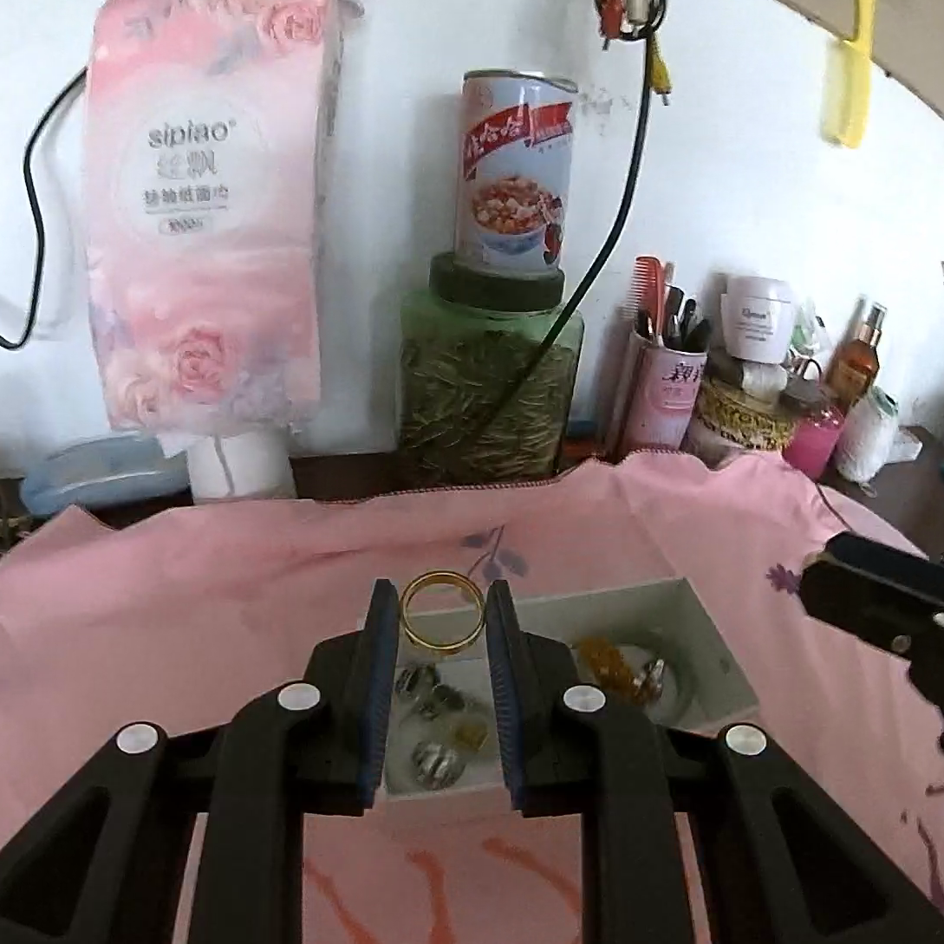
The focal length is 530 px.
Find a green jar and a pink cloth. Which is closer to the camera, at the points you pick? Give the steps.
Green jar: pixel (472, 332), depth ≈ 31.1 cm
Pink cloth: pixel (168, 621), depth ≈ 27.9 cm
Compare the depths: 27.9 < 31.1
Closer: pink cloth
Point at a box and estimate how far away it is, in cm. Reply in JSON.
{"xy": [664, 617], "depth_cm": 29.2}
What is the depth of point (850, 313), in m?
0.45
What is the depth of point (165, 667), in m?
0.25
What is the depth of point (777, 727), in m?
0.24
